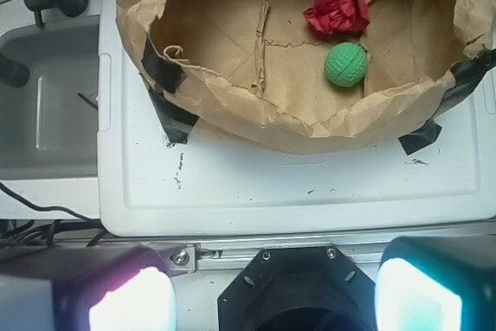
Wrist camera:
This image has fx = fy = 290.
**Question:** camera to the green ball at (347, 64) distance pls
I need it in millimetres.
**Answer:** 255 mm

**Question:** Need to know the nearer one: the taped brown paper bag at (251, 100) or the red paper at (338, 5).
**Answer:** the taped brown paper bag

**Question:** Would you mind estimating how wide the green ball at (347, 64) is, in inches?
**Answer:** 1.5 in

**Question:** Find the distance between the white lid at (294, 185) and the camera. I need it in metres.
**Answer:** 0.282 m

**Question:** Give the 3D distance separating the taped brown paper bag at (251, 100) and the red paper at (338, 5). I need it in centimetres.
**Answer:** 16.2 cm

